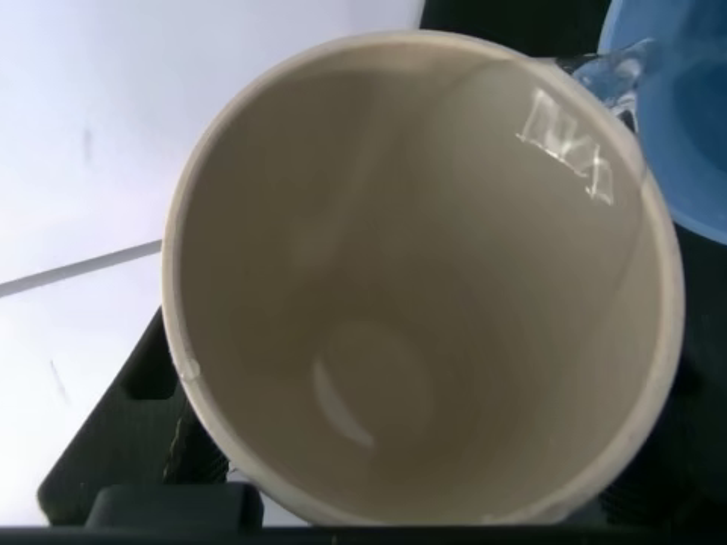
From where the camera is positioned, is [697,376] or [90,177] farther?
[90,177]

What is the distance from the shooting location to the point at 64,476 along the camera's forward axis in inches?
2.62

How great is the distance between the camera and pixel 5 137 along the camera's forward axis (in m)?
0.266

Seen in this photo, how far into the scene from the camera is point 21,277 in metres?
0.292

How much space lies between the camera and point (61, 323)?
0.301 metres

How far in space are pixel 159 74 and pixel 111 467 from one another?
0.244m

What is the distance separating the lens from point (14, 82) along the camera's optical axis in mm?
256

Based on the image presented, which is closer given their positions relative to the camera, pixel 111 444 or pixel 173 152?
pixel 111 444

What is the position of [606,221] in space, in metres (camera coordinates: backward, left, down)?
(-0.087, -0.042, -0.009)

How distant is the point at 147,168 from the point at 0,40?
0.095 m

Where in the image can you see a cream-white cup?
(418, 273)

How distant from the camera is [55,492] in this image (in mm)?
64

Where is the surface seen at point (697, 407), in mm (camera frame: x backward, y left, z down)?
(-77, -52, 21)

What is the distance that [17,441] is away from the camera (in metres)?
0.320

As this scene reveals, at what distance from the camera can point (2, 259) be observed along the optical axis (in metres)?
0.292

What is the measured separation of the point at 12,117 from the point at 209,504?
0.291 metres

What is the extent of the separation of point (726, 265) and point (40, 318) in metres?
0.359

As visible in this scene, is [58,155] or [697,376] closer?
[697,376]
